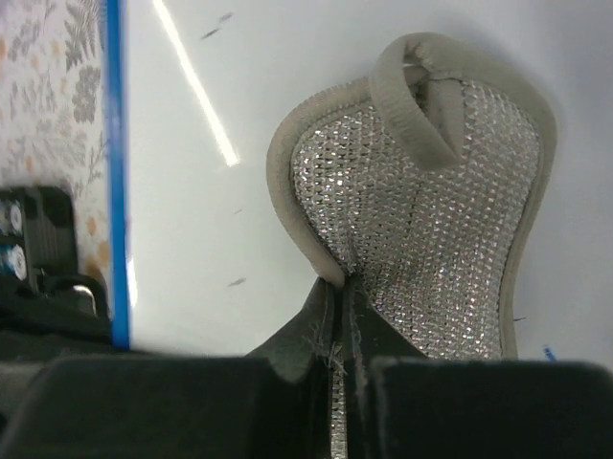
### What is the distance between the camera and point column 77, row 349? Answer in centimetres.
15.6 centimetres.

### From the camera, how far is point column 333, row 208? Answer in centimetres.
12.8 centimetres.

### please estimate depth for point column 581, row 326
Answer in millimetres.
176 millimetres.

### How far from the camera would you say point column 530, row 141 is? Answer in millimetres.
130 millimetres.

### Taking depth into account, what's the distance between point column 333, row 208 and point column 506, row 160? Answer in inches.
2.3 inches.

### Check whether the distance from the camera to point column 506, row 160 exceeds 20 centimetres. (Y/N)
N.

